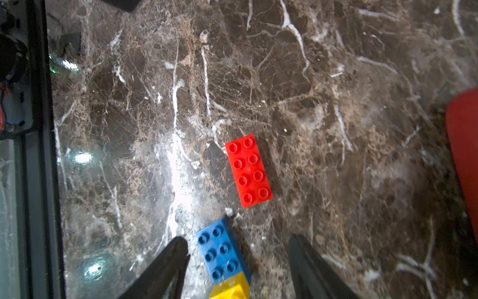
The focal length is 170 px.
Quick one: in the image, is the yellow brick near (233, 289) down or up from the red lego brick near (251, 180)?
down

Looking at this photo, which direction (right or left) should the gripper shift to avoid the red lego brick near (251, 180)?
left

